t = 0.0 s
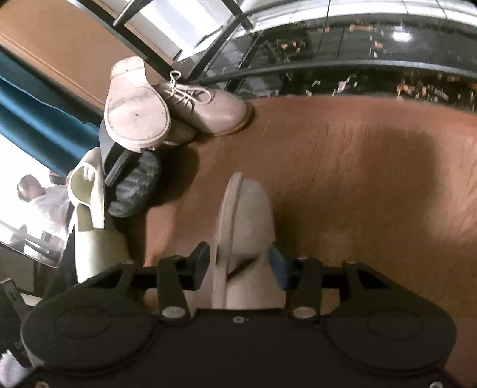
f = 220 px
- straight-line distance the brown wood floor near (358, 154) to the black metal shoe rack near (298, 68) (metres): 0.138
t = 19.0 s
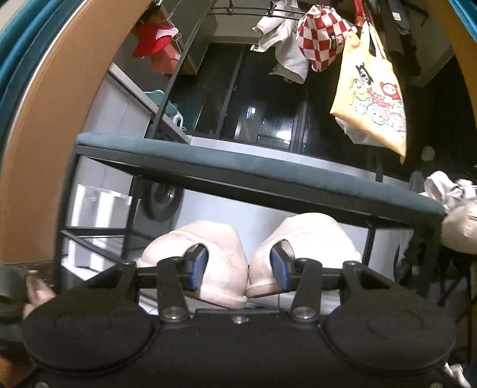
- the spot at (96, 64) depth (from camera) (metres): 0.689
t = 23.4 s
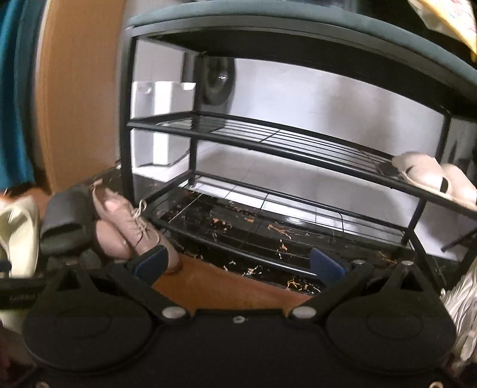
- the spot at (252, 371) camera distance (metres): 0.036
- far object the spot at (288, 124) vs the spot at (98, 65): spot at (288, 124)
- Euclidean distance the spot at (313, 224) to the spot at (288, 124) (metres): 1.188
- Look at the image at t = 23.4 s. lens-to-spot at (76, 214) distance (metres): 0.316
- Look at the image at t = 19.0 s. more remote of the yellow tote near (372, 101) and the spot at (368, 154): spot at (368, 154)
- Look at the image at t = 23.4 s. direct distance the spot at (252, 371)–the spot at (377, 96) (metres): 1.793
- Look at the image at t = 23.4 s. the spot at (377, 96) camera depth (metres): 1.301
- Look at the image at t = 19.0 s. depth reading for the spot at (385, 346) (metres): 0.035
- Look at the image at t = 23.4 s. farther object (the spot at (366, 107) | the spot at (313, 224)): spot at (366, 107)
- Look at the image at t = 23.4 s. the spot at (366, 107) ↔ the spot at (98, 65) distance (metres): 1.649
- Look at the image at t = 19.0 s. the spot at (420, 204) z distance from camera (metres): 0.285
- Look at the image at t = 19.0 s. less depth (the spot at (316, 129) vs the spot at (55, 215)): spot at (55, 215)
